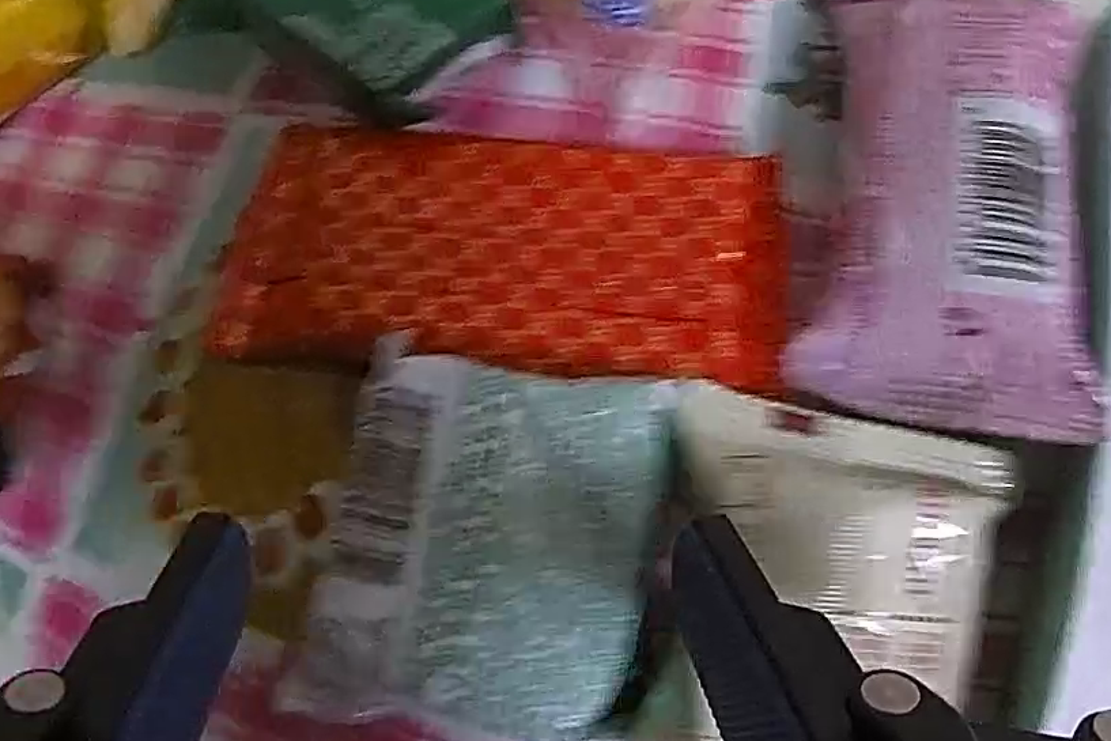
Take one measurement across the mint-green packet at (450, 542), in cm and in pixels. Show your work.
Physical span ≈ 5.4 cm
Endpoints: (327, 518), (650, 582)
Apparent span = √((650 − 327)² + (582 − 518)²) = 329 px
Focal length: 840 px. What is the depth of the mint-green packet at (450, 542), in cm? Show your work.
Distance = focal length × physical span / apparent span = 840 × 5.4 / 329 = 13.8 cm
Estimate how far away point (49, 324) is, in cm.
19.4
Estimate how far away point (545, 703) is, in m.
0.12
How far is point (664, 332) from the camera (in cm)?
15.2
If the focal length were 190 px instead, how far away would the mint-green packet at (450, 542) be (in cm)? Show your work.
Distance = focal length × physical span / apparent span = 190 × 5.4 / 329 = 3.1 cm
